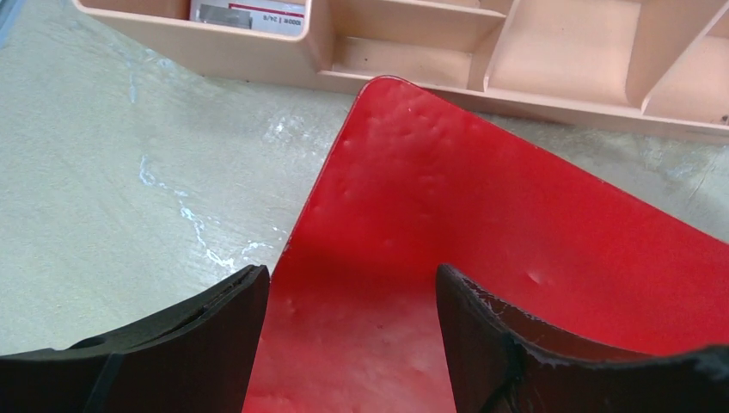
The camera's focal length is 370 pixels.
Input: Between the surface at (194,361) and the surface at (664,121), what's closest to the camera?
A: the surface at (194,361)
B: the surface at (664,121)
Output: A
Input: Estimate how far from the lens the surface at (578,107) is.
A: 29.8 cm
B: 17.9 cm
Output: B
Input: I'd like the distance from the camera to the surface at (543,88).
A: 84.9 cm
B: 19.4 cm
C: 40.6 cm
Output: B
Input: how far the surface at (194,361) from the surface at (578,107)
A: 19.1 cm
B: 35.5 cm
C: 66.0 cm
Output: A
Input: What is the depth value of the surface at (366,275)?
A: 25.5 cm
B: 15.6 cm
C: 41.8 cm
D: 9.5 cm
Output: B
Input: Estimate depth: the surface at (355,271).
A: 15.6 cm
B: 7.3 cm
C: 33.2 cm
D: 70.8 cm
Output: A
